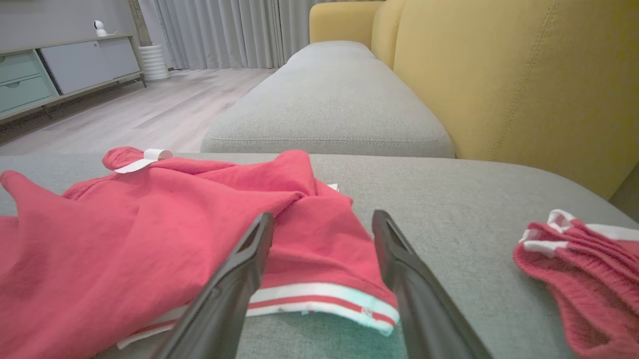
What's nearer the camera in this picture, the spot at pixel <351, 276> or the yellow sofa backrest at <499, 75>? The spot at pixel <351, 276>.
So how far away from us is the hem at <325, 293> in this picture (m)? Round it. Roughly 0.14 m.
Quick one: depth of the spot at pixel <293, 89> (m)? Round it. Roughly 0.70 m.
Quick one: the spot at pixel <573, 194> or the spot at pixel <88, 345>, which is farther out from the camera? The spot at pixel <573, 194>.
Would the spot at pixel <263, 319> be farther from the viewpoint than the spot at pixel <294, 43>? No.
